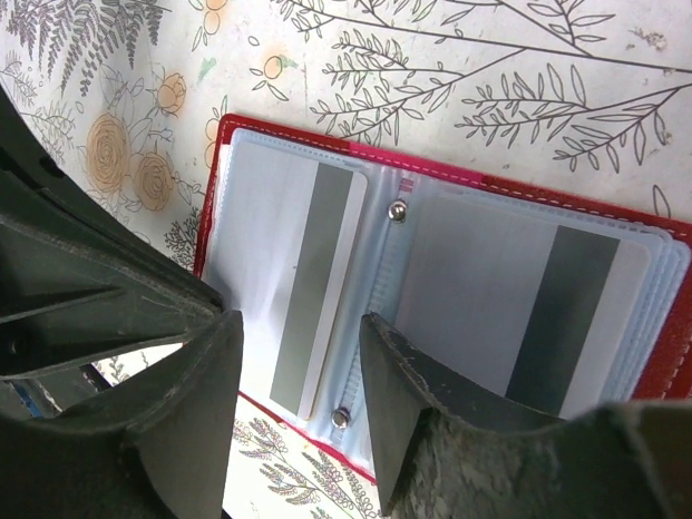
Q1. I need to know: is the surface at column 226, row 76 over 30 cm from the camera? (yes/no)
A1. No

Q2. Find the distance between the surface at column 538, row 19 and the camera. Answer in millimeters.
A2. That's 125 mm.

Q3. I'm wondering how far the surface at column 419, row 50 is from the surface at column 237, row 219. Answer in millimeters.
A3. About 81 mm, straight-line.

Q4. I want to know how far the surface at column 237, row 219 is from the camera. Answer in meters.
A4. Approximately 0.171 m.

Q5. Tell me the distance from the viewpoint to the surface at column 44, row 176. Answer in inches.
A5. Approximately 6.1 in.

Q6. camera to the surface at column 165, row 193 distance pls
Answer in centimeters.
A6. 20.9 cm, roughly.

